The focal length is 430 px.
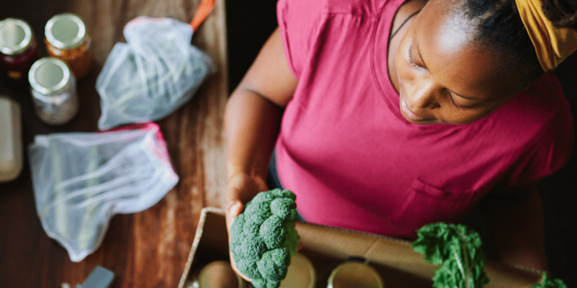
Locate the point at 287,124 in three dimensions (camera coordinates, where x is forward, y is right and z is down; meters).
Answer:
(1.03, 0.00, -0.05)

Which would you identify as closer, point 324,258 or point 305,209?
point 324,258

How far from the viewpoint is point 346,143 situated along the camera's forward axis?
37.6 inches

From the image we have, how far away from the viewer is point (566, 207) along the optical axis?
201 cm

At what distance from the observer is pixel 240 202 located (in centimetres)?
80

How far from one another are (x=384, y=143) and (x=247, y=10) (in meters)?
1.15

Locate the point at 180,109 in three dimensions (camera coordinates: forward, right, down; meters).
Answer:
(1.15, -0.29, -0.09)

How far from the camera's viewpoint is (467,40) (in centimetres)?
57

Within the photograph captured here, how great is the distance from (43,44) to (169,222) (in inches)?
23.1

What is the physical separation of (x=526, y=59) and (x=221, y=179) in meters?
0.74

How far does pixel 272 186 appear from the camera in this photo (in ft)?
4.27

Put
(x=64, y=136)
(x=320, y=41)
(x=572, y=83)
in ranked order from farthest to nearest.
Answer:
(x=572, y=83) → (x=64, y=136) → (x=320, y=41)

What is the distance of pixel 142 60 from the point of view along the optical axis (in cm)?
115

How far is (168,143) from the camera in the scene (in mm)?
1111

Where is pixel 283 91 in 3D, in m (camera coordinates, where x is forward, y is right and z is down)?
(1.03, -0.01, -0.12)

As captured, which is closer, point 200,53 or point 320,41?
point 320,41

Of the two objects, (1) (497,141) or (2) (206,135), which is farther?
(2) (206,135)

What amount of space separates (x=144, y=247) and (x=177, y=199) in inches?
5.3

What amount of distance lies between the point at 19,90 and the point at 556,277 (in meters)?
2.14

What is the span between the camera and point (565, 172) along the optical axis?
2.05m

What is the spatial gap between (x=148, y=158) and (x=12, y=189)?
0.31 m

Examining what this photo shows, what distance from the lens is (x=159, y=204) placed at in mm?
1053

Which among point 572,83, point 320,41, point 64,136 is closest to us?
point 320,41
